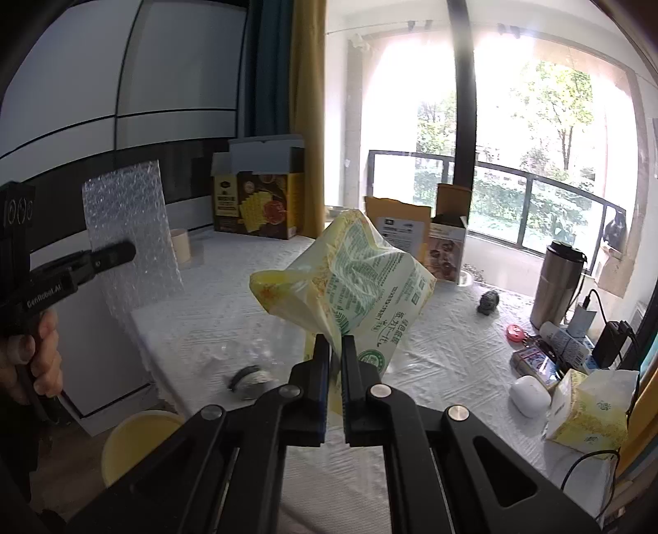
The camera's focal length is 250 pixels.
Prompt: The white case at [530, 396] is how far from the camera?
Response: The range from the camera to the white case at [530, 396] is 212 millimeters.

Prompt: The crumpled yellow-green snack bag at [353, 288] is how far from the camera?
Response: The range from the camera to the crumpled yellow-green snack bag at [353, 288] is 128 millimeters.

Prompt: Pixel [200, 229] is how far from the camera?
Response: The range from the camera to pixel [200, 229] is 930 millimeters.

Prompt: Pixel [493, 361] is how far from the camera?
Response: The range from the camera to pixel [493, 361] is 307 millimeters.

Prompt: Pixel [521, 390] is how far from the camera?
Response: The range from the camera to pixel [521, 390] is 226 millimeters.

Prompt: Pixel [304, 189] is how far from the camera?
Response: The range from the camera to pixel [304, 189] is 834 millimeters.

